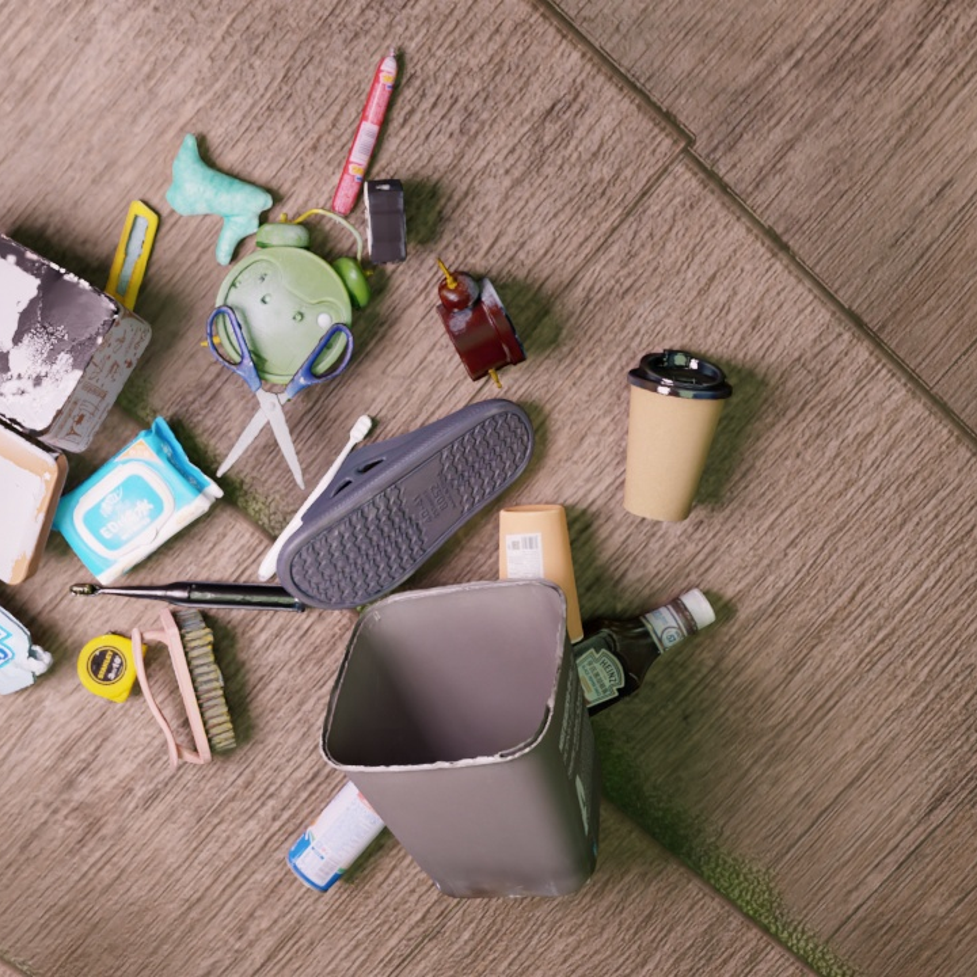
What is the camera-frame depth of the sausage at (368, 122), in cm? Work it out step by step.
Opposite edges: (395, 50), (340, 215)
Actual size parallel to the image plane ≈ 15.1 cm
Size in the image = √((395 − 340)² + (215 − 50)²) = 174 px
Focal length ≈ 1250 px
Depth = focal length × actual size / size in the image = 1250 × 15.1 / 174 = 108.5 cm
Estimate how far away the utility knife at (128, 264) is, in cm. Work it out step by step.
Opposite edges: (149, 205), (117, 304)
Actual size parallel to the image plane ≈ 9.0 cm
Size in the image = √((149 − 117)² + (304 − 205)²) = 104 px
Depth = focal length × actual size / size in the image = 1250 × 9.0 / 104 = 108.2 cm
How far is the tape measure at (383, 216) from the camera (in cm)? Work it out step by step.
Opposite edges: (383, 179), (389, 263)
Actual size parallel to the image plane ≈ 7.3 cm
Size in the image = √((389 − 383)² + (263 − 179)²) = 84 px
Depth = focal length × actual size / size in the image = 1250 × 7.3 / 84 = 108.6 cm
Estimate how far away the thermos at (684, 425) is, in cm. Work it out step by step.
Opposite edges: (681, 349), (673, 521)
Actual size parallel to the image plane ≈ 15.5 cm
Size in the image = √((681 − 673)² + (521 − 349)²) = 172 px
Depth = focal length × actual size / size in the image = 1250 × 15.5 / 172 = 112.6 cm
